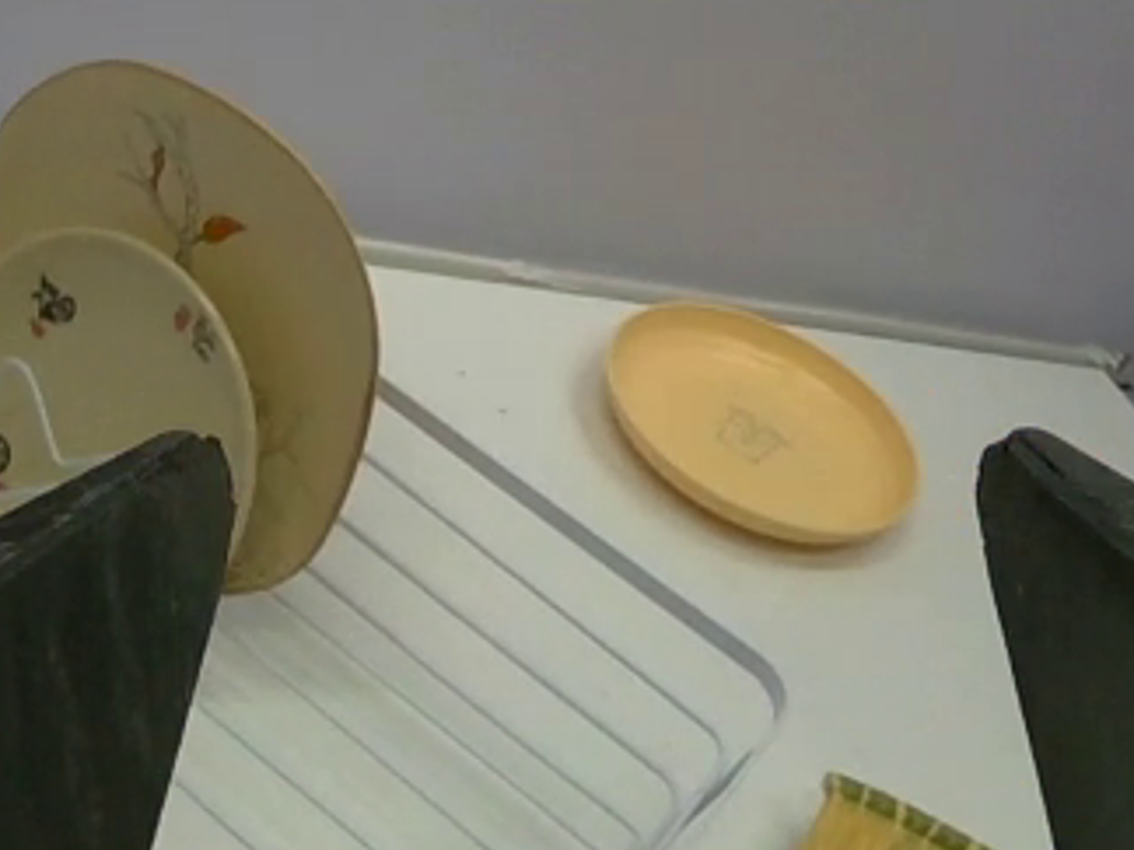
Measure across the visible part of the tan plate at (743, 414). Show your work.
Real size ≈ 19.3 cm
Opposite edges: (613, 353), (908, 500)
Apparent size = √((908 - 613)² + (500 - 353)²) = 330 px
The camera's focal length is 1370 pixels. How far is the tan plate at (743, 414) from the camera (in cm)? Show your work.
Depth = focal length × real size / apparent size = 1370 × 19.3 / 330 = 80.1 cm
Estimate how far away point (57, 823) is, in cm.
10.7
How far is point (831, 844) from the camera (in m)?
0.55
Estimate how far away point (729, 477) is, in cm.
76.8
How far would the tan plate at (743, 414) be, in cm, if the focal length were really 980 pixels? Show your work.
Depth = focal length × real size / apparent size = 980 × 19.3 / 330 = 57.3 cm
